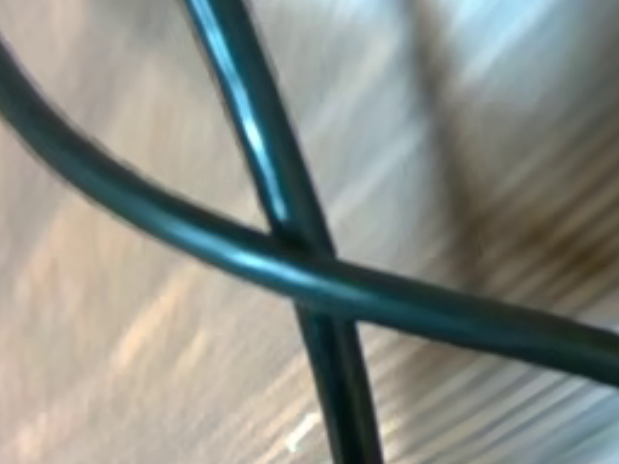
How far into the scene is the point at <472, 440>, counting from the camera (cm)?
11.6

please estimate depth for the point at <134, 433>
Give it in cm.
14.7

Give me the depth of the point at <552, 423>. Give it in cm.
10.9

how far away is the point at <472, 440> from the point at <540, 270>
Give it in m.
0.030

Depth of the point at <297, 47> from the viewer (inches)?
4.1

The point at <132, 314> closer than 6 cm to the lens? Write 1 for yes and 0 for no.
0

